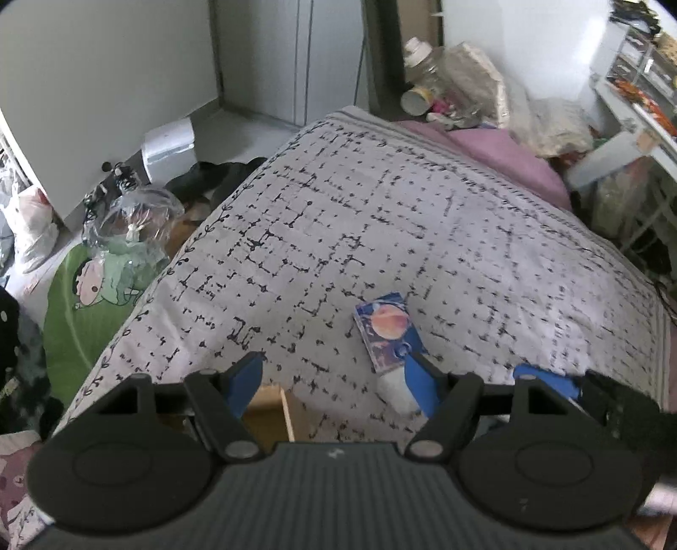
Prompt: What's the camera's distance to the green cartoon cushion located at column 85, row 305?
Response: 0.756 meters.

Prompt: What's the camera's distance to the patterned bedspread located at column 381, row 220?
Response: 0.391 meters.

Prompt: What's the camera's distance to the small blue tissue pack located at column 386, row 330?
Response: 0.302 meters.

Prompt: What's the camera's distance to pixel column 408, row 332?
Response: 0.304 meters.

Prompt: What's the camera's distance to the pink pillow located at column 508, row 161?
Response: 0.492 meters.

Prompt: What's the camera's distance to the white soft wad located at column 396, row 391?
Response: 0.271 meters.

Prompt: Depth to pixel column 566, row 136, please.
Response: 0.475 meters.

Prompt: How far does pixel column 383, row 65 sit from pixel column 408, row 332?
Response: 0.527 meters.

